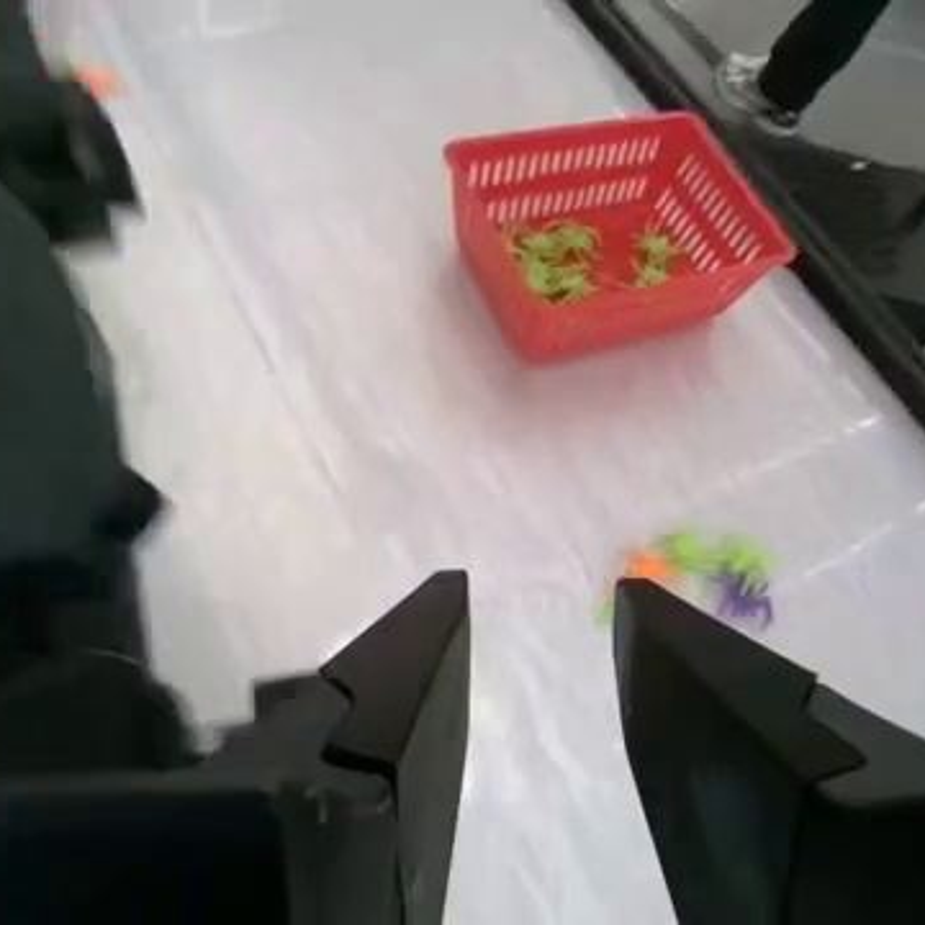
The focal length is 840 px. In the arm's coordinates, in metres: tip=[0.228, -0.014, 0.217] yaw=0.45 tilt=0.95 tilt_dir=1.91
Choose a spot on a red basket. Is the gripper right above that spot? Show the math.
Red basket: pixel (615, 217)
Going straight down, the gripper lands at: (407, 855)
Gap right in the image ≈ 0.098 m
Gap up in the image ≈ 0.329 m
Image right, in the arm's axes = (cos(yaw), sin(yaw)) = (cos(0.45), sin(0.45)) = (0.900, 0.435)
Image up, in the arm's axes = (-sin(yaw), cos(yaw)) = (-0.435, 0.900)
Move = gap right × image right + gap up × image up = 0.098 × (0.900, 0.435) + 0.329 × (-0.435, 0.900) = (-0.055, 0.339) m
Goal = tip + move = (0.228, -0.014) + (-0.055, 0.339) = (0.173, 0.325) m
Length of the move = √((-0.055)² + 0.339²) = 0.343 m
Lined up (within 0.02 m)? 0.343 ≥ 0.02, so no
